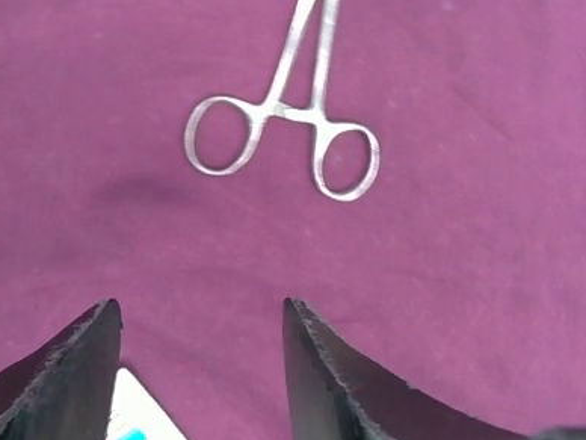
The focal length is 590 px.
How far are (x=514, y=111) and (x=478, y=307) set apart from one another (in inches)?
3.14

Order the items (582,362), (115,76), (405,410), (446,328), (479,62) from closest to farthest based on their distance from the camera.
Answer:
(405,410) < (115,76) < (479,62) < (446,328) < (582,362)

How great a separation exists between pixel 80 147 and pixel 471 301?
16.4 cm

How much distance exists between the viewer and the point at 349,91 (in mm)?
210

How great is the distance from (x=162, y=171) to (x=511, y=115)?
131 mm

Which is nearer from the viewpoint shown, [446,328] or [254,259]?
[254,259]

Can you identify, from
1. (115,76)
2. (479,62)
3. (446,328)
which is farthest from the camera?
(446,328)

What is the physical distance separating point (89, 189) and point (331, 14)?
0.102m

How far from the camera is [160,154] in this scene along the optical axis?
20.1 centimetres

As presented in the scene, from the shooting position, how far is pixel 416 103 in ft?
0.712

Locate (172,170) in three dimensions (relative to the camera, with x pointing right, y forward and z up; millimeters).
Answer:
(-42, 204, 18)

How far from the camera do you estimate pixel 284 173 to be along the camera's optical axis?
0.213 m

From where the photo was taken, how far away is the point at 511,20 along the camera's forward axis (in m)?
0.216

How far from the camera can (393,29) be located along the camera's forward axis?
8.14 inches

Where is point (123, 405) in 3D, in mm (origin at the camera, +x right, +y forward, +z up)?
(-66, 225, -72)

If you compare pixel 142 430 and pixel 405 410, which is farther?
pixel 142 430

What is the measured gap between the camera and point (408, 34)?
20.9 centimetres

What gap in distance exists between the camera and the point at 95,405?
114 mm

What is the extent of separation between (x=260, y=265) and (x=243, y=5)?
0.093 m

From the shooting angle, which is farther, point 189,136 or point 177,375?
point 177,375

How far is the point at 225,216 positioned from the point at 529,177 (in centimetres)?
11.9

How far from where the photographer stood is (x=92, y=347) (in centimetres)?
11.3

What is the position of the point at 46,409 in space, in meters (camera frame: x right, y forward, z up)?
(-0.036, 0.082, -0.027)
